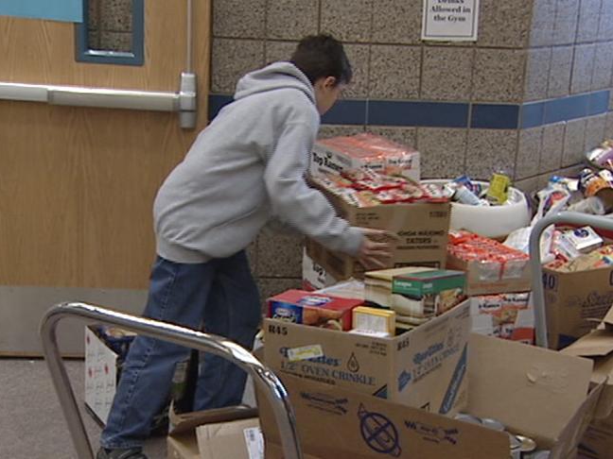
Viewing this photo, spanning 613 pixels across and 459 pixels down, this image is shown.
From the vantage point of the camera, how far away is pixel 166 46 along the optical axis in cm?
318

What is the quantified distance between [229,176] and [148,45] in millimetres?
883

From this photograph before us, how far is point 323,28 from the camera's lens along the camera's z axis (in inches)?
128

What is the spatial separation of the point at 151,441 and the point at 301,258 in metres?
0.89

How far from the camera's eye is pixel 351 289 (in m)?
2.19

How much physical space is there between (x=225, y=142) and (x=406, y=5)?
1.07 metres

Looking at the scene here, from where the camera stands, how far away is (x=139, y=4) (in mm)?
3136

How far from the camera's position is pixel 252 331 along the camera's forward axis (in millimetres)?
2826

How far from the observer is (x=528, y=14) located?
3.23 m

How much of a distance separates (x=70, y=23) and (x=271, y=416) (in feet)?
5.95

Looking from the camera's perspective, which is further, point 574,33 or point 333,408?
point 574,33

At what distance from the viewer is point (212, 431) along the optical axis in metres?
2.11

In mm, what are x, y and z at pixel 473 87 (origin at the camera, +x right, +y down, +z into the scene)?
(586, -500, 3299)

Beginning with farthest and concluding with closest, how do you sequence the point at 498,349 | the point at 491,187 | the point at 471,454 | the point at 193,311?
the point at 491,187
the point at 193,311
the point at 498,349
the point at 471,454

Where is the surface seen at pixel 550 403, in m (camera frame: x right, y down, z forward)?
(0.54, 0.39, 2.08)

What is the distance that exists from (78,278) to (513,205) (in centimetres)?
153

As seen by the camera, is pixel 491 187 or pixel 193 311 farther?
pixel 491 187

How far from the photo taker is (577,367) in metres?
2.03

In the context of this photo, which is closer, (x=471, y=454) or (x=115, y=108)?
(x=471, y=454)

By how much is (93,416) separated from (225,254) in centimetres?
85

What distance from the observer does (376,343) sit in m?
1.82

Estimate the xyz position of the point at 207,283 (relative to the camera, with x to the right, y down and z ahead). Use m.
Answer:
(-0.28, 0.15, 2.65)

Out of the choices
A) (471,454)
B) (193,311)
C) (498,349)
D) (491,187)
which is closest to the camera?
(471,454)
